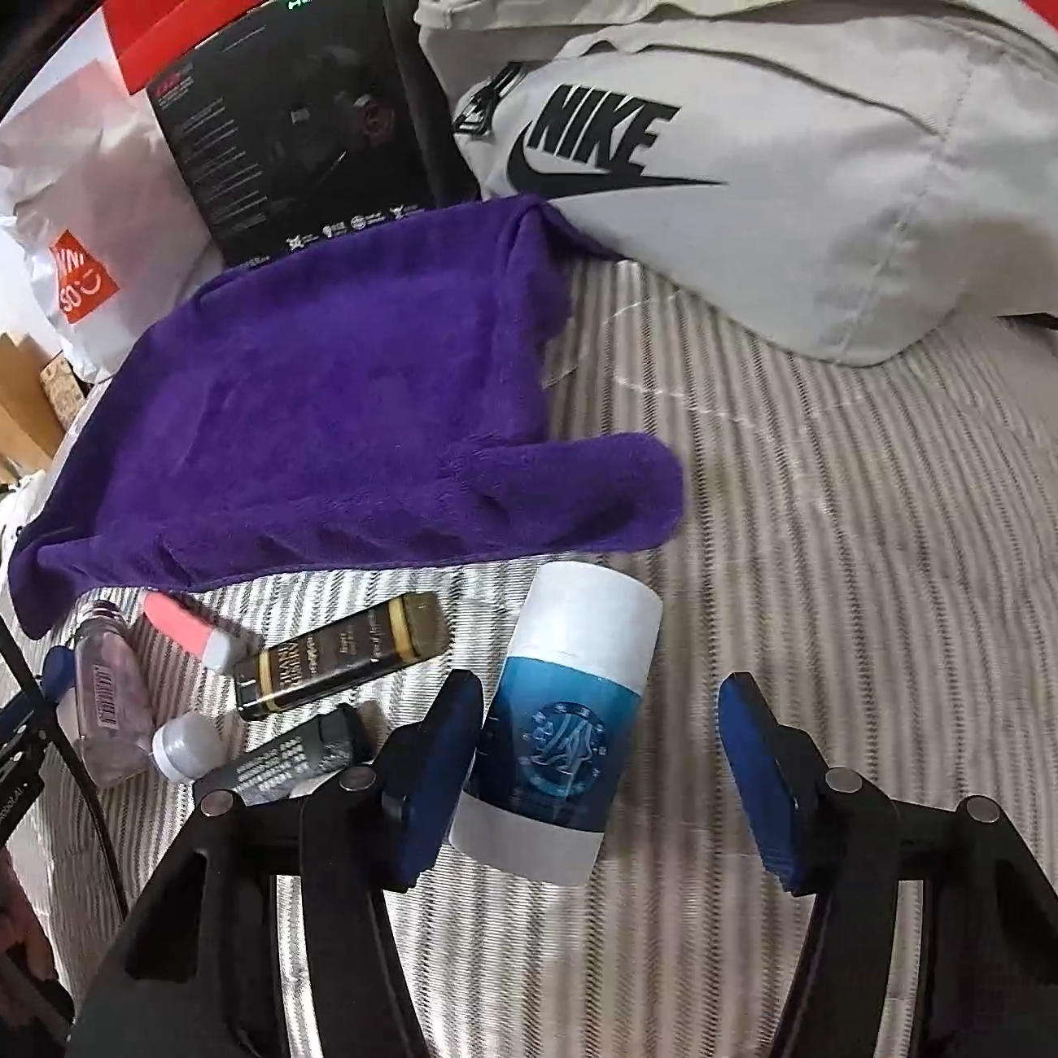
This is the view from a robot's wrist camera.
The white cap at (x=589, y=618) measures 31 millimeters across.
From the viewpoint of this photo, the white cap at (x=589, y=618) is 108 millimeters away.
